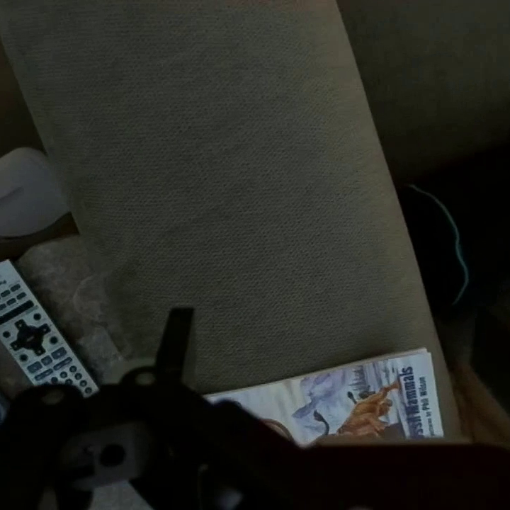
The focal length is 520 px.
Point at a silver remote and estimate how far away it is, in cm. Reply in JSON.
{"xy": [1, 296], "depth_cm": 47.7}
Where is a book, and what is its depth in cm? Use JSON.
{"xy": [367, 399], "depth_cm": 40.5}
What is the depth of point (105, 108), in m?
0.37
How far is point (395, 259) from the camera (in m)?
0.42
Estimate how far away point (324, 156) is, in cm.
38.9
